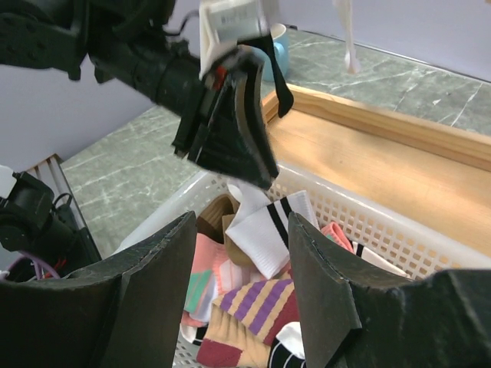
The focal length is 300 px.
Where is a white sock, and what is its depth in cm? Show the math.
Pixel: (261, 234)
Edge pixels: (247, 254), (309, 199)
Size in the image = √((309 − 247)² + (254 − 199)²) = 83 px
Physical size ≈ 9.9 cm
Depth = focal length × physical size / size in the image = 300 × 9.9 / 83 = 35.8 cm
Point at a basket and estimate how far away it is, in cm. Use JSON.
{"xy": [418, 249], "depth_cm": 29.2}
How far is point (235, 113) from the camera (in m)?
0.246
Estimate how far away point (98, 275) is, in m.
0.072
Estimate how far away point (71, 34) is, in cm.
23.0
